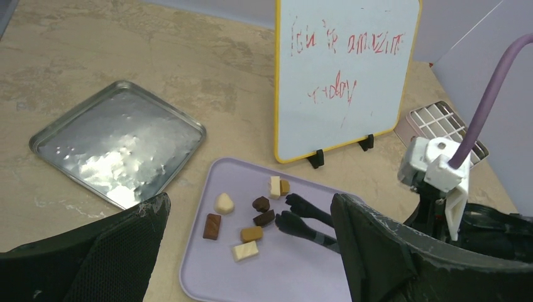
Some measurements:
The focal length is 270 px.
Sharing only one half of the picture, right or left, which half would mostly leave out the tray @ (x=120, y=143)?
right

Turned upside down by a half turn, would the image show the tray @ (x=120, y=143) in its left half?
no

